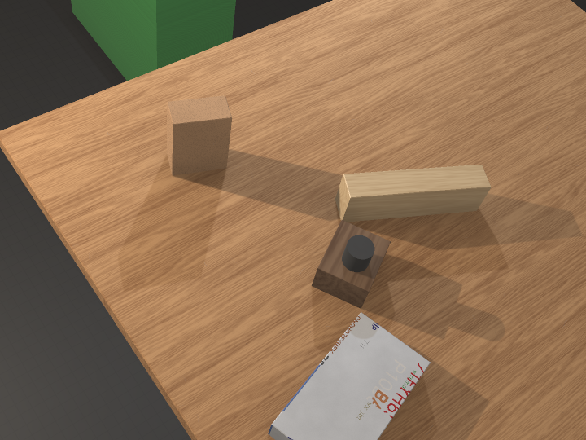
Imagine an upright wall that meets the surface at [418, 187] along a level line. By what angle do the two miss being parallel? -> around 89°
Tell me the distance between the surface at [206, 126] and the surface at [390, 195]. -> around 246 millimeters
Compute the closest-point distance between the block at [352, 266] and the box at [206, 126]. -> around 175 millimeters
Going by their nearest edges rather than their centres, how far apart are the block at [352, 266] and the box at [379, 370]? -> around 23 millimeters
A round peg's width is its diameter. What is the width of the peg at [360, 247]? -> around 33 millimeters
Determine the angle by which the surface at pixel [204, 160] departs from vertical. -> around 0°
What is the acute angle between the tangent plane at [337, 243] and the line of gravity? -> around 90°
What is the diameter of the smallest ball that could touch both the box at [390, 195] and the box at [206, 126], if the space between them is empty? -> around 152 millimeters
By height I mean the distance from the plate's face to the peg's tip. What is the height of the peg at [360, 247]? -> around 30 millimeters
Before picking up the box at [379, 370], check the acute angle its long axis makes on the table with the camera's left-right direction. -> around 53°
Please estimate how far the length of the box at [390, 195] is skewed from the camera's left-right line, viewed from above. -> around 11°
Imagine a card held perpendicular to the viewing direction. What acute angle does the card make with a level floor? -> around 35°
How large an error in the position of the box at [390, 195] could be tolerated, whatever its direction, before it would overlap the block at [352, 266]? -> around 27 millimeters
